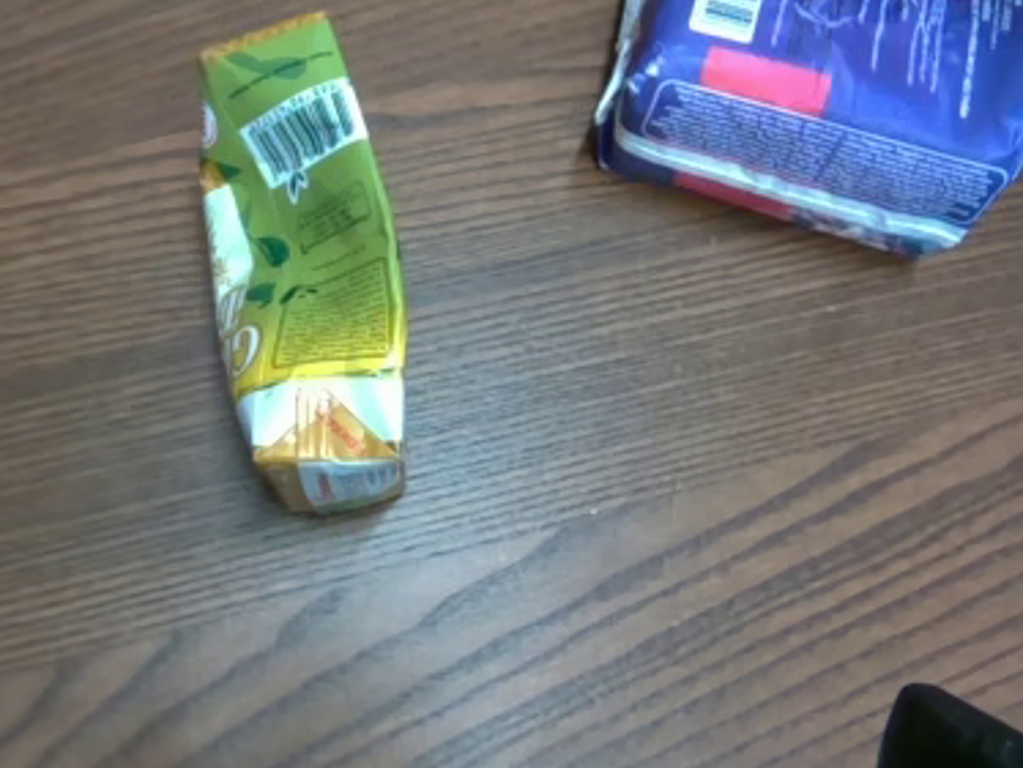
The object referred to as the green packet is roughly 13.5 centimeters long.
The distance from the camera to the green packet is 23.9 centimeters.
